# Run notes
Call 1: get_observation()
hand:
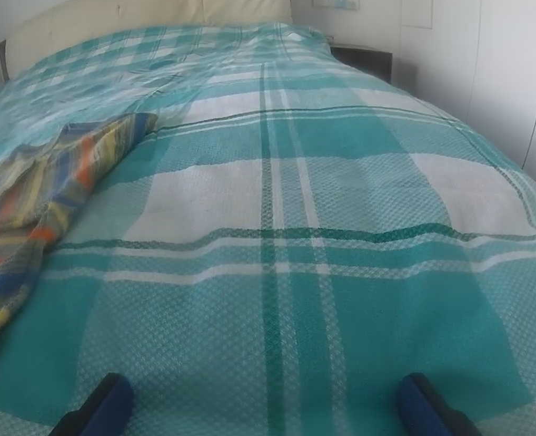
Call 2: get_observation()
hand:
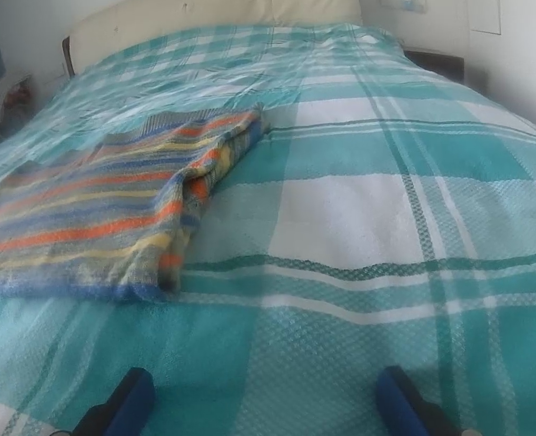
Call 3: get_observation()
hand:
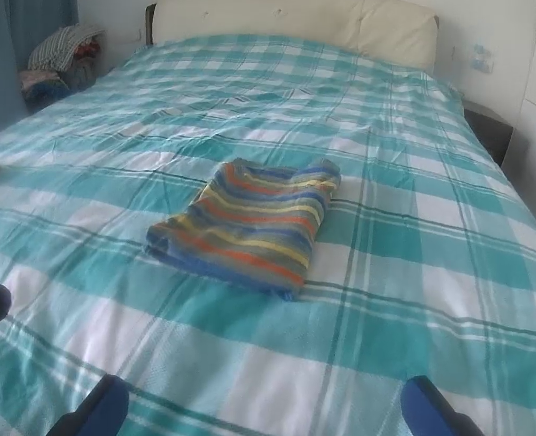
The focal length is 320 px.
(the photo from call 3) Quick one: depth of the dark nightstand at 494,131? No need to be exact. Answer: approx. 1.27 m
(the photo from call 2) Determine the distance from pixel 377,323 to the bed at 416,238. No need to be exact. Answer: approx. 0.05 m
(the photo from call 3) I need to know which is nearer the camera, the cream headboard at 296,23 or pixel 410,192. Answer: pixel 410,192
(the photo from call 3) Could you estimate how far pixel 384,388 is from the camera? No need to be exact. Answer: approx. 0.23 m
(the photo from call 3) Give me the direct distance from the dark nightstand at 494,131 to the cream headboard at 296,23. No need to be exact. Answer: approx. 1.09 m
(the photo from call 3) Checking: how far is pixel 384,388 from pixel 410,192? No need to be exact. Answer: approx. 0.34 m
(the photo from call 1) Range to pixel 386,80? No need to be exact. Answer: approx. 1.35 m
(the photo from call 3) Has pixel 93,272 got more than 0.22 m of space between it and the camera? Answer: yes
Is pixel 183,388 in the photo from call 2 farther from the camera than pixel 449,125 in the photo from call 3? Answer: no
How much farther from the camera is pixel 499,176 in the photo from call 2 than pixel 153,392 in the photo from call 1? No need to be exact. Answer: 0.08 m
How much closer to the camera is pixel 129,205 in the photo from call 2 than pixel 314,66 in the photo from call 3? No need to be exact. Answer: 1.13 m
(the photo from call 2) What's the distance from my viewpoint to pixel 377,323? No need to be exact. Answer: approx. 0.10 m
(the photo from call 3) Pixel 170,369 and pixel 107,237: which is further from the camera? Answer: pixel 107,237
